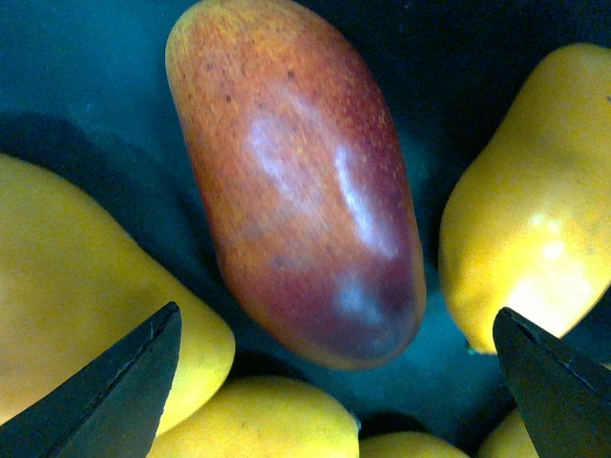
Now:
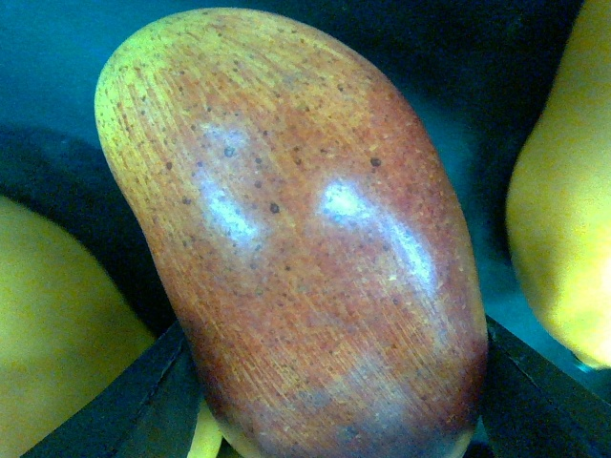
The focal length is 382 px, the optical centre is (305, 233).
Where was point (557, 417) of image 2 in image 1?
on the gripper
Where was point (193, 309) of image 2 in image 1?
moved
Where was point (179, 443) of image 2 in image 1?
on the gripper
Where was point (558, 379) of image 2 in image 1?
on the gripper
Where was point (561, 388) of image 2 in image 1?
on the gripper
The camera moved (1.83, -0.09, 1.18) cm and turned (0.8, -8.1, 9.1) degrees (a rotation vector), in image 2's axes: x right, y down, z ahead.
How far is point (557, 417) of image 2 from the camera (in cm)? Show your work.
Same point in image 1: it moves with the camera, so can't triangulate
Estimated depth: about 6.6 cm
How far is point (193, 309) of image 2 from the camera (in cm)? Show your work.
Same point in image 1: it moved, so can't triangulate
Estimated depth: about 7.0 cm
